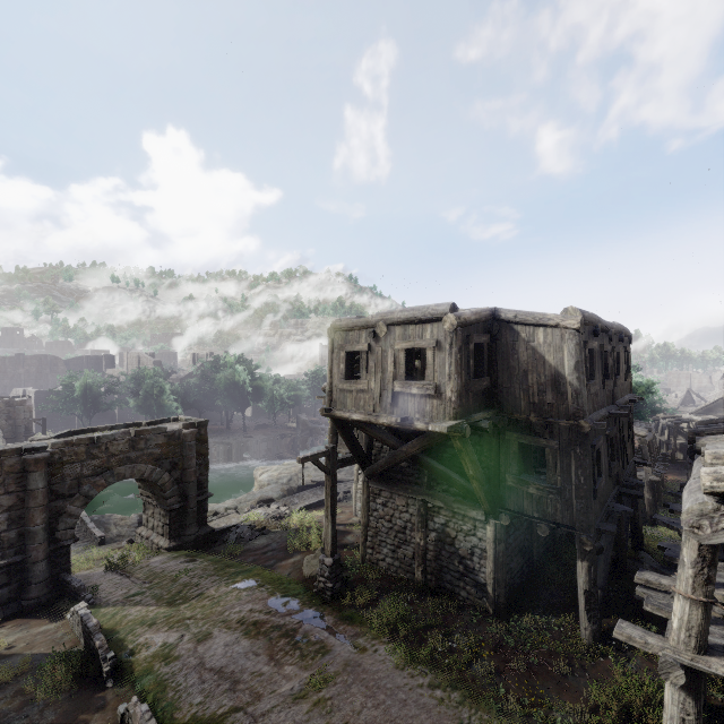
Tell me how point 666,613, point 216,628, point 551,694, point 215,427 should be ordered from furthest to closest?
point 215,427 > point 216,628 > point 551,694 > point 666,613

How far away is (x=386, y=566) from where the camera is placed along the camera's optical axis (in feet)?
42.3

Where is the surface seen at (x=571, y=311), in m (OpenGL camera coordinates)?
(5.54, 1.33, -9.56)

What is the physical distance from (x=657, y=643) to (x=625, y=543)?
27.5 feet

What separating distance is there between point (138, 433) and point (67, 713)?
31.5 ft

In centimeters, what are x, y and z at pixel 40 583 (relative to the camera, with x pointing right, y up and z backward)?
(-1152, -791, -1295)

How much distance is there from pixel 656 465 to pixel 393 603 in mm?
27106

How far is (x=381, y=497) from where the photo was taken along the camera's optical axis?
43.3 feet

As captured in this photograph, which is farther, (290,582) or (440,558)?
(290,582)

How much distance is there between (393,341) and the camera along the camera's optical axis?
10453 mm

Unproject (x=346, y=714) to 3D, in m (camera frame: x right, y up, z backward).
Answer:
(-0.30, -7.00, -7.19)

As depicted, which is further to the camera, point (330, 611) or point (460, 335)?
point (330, 611)

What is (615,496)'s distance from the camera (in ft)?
38.2

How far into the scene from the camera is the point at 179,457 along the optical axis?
673 inches

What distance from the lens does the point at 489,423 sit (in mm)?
9352

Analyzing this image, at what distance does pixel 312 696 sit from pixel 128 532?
20.3 m

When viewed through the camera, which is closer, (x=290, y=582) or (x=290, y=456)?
(x=290, y=582)

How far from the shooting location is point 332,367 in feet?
39.7

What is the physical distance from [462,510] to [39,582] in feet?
48.5

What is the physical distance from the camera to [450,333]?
361 inches

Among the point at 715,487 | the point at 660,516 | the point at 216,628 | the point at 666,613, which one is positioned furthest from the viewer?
the point at 660,516

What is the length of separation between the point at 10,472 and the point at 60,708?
7893mm

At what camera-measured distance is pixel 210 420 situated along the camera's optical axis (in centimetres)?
7088
